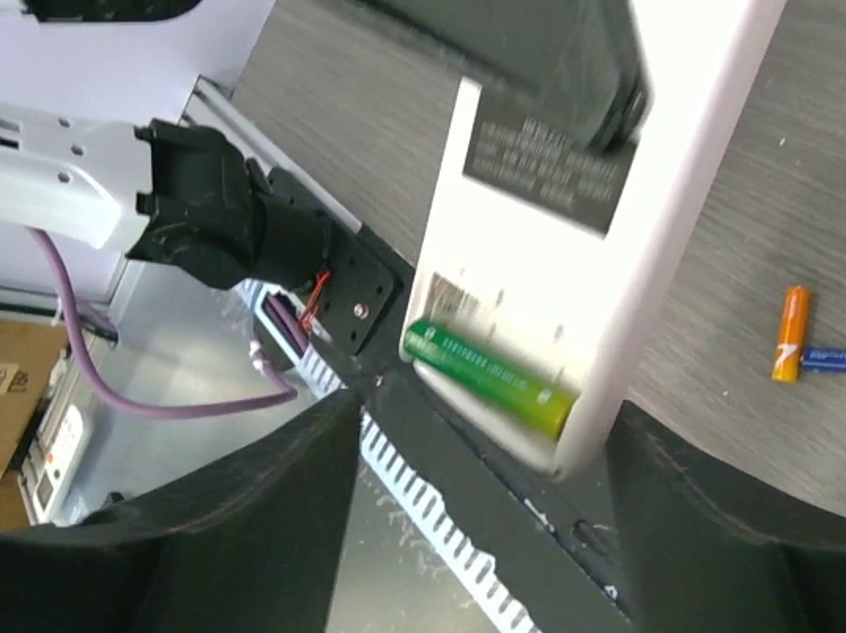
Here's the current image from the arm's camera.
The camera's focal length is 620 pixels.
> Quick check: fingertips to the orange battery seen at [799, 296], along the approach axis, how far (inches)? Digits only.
4.2
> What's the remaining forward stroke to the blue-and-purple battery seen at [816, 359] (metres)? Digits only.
0.081
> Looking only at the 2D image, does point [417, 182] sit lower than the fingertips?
no
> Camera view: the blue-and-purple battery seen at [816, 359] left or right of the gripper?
right
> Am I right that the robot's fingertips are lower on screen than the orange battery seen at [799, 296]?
yes
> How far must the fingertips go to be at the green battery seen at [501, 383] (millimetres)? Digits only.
26
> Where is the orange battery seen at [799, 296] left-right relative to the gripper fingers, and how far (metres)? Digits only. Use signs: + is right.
0.139
